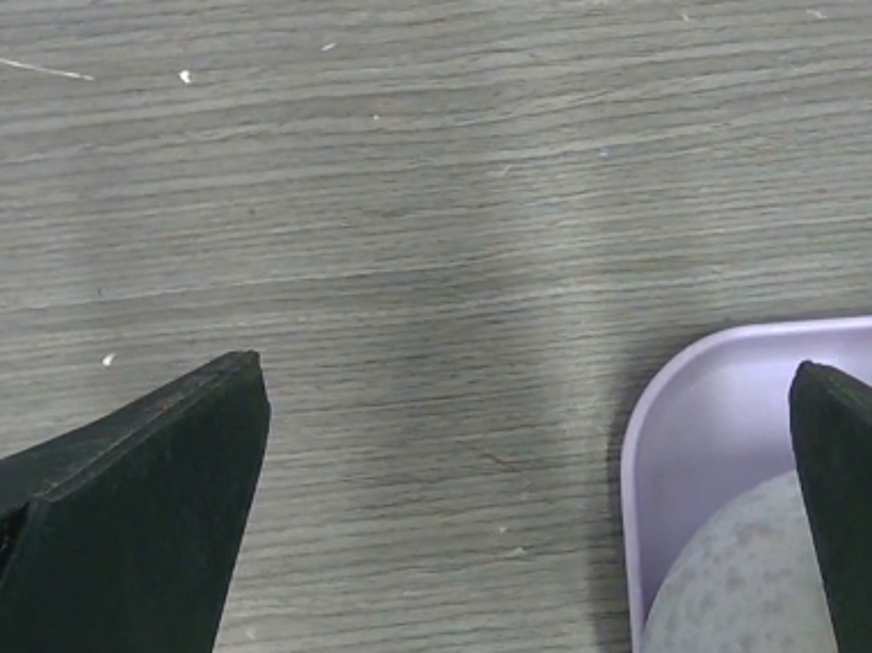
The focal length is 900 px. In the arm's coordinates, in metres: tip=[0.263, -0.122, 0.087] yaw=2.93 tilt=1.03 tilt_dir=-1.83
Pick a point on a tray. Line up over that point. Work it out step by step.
Tray: at (708, 437)
Where the gripper would land: (507, 388)
Offset right in the picture ~ 0.050 m
Offset up in the picture ~ -0.012 m
Picture right, in the arm's axes = (cos(yaw), sin(yaw)) = (cos(2.93), sin(2.93)) = (-0.978, 0.210)
Picture up, in the arm's axes = (-sin(yaw), cos(yaw)) = (-0.210, -0.978)
Move = offset right * picture right + offset up * picture up = 0.050 * (-0.978, 0.210) + (-0.012) * (-0.210, -0.978) = (-0.046, 0.022) m
Goal = tip + move = (0.263, -0.122) + (-0.046, 0.022) = (0.217, -0.100) m
Length of the move = sqrt((-0.046)**2 + 0.022**2) = 0.051 m
Already lined up (within 0.02 m)? 0.051 >= 0.02, so no
